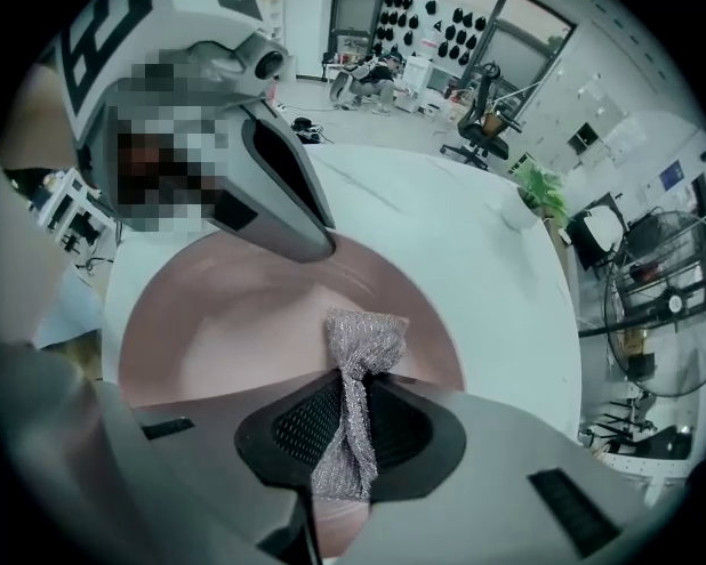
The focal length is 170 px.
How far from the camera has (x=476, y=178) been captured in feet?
0.72

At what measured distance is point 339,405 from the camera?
0.303ft

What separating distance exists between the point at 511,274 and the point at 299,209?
23.5 centimetres

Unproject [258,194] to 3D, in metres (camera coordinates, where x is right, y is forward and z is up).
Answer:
(-0.041, 0.064, 0.038)

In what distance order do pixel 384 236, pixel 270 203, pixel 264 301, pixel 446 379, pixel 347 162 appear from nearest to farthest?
pixel 270 203
pixel 446 379
pixel 264 301
pixel 384 236
pixel 347 162

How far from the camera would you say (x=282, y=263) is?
12.2 cm

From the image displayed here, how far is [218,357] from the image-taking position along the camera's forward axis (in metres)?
0.10

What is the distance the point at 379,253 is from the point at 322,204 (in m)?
0.05

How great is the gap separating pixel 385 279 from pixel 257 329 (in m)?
0.10

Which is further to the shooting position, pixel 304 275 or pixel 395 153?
pixel 395 153

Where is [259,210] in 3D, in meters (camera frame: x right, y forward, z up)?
(-0.041, 0.067, 0.032)

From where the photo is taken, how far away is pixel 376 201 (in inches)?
6.64

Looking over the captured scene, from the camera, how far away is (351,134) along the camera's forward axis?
1.43m

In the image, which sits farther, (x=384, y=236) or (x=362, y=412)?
(x=384, y=236)

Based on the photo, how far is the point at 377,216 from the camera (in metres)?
0.16

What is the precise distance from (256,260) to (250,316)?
42 millimetres

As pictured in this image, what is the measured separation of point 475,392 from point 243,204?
21.0cm

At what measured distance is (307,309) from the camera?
0.405 feet

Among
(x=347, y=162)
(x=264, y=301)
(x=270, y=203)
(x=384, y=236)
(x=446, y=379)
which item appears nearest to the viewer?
(x=270, y=203)

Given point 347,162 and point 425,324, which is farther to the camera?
point 347,162

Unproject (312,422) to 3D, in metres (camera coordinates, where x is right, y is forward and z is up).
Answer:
(-0.019, 0.067, -0.066)

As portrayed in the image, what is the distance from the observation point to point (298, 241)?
0.300 ft

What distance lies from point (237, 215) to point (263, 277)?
0.07m
